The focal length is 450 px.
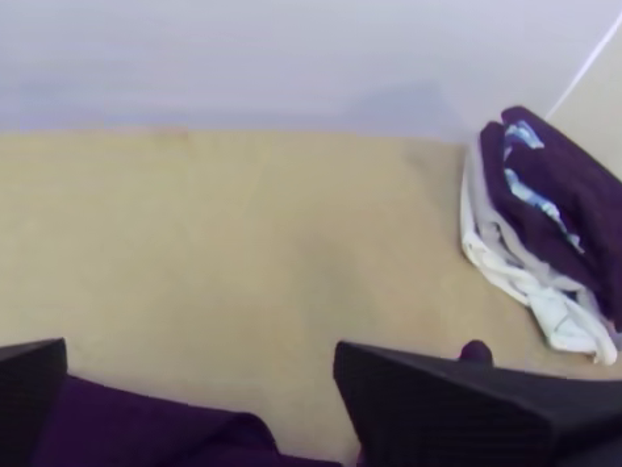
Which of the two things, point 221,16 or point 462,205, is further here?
point 462,205

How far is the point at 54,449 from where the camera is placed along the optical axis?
0.19 metres

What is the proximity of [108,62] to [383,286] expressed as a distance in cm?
37.2

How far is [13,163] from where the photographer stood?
12.32 inches

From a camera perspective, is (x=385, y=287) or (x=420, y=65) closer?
(x=385, y=287)

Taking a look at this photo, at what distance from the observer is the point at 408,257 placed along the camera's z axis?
45.4cm

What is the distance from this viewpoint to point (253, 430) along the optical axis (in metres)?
0.25

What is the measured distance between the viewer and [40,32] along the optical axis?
1.209ft

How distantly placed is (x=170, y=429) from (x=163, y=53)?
40.6 centimetres

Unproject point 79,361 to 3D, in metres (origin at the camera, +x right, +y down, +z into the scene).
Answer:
(-0.145, 0.083, 0.255)

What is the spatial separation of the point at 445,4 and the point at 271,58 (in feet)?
0.90

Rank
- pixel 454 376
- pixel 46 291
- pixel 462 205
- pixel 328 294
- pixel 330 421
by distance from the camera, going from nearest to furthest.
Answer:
1. pixel 454 376
2. pixel 46 291
3. pixel 330 421
4. pixel 328 294
5. pixel 462 205

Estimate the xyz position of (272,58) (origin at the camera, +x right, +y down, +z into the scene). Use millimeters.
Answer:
(-40, -219, 541)

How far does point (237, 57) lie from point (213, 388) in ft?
1.29

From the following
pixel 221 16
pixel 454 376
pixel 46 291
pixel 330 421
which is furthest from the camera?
pixel 221 16

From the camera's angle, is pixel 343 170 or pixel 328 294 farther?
pixel 343 170

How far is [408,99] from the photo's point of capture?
0.71 metres

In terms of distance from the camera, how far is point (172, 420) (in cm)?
22.6

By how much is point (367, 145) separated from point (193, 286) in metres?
0.30

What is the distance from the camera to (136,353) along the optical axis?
27.7 cm

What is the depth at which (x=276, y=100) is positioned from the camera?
0.60 metres

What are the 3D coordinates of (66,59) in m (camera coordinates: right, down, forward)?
(-0.253, -0.191, 0.410)

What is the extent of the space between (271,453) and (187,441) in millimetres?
48
